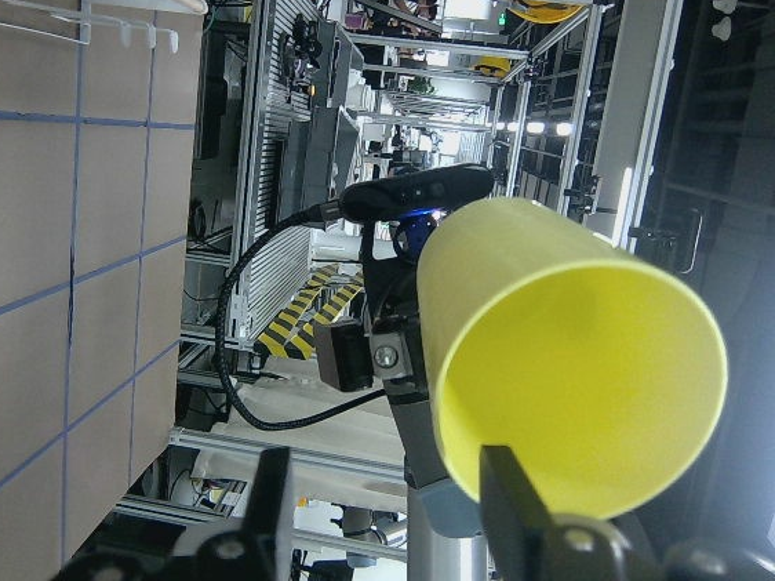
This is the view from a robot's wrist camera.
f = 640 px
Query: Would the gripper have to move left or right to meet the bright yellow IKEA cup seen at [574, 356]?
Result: My answer: right.
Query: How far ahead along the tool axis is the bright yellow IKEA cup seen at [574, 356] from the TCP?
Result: 2.2 in in the pointing direction.
